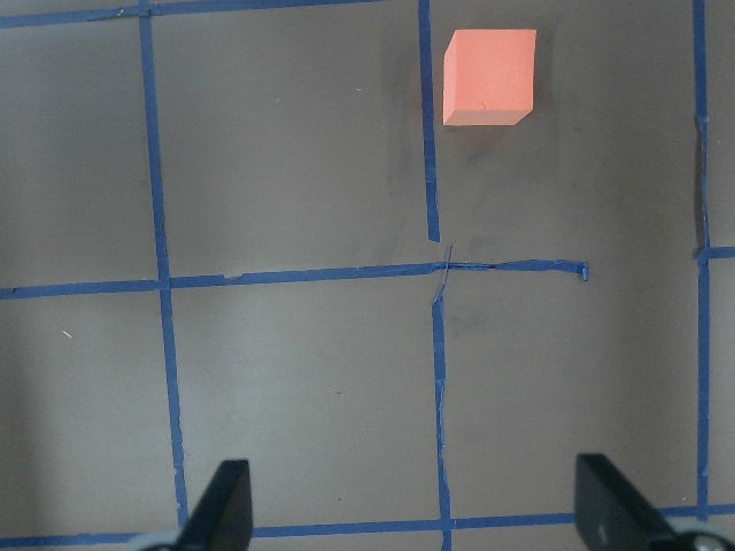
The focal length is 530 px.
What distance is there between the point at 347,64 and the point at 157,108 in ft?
0.559

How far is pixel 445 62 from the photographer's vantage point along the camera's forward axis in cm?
45.6

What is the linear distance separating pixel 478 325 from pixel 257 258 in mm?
207

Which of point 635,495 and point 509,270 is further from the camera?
point 509,270

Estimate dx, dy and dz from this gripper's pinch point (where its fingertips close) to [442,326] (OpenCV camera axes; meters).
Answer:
(0.054, -0.014, 0.320)

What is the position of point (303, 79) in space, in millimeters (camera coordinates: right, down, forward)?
(-57, -173, 464)

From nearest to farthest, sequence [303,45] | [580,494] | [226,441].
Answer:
1. [580,494]
2. [303,45]
3. [226,441]

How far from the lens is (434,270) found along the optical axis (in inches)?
18.75

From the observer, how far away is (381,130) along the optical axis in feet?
1.534

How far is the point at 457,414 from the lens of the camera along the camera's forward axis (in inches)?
19.16

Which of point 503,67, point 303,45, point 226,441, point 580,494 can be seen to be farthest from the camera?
point 226,441

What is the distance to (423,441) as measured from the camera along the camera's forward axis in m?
0.489

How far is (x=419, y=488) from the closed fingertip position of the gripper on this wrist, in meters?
0.361

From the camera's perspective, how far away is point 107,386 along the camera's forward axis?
1.603ft

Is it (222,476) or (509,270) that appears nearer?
(222,476)

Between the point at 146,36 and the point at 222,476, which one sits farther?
the point at 146,36

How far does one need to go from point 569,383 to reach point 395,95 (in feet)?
0.987

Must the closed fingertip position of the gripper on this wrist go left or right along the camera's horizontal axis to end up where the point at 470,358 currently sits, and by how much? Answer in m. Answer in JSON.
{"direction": "right", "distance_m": 0.079}

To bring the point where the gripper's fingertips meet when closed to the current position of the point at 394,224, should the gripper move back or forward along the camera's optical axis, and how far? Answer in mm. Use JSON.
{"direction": "forward", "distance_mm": 313}

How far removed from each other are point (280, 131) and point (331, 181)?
62mm

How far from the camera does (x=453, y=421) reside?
487 millimetres

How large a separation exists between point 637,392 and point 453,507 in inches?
7.85

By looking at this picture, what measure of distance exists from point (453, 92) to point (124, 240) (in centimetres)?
31.2

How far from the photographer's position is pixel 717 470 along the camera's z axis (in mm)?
488

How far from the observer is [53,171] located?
0.473 m

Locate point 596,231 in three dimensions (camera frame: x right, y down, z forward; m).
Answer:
(0.201, -0.041, 0.472)

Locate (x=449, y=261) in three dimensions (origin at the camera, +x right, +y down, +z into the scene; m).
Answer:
(0.072, -0.015, 0.476)
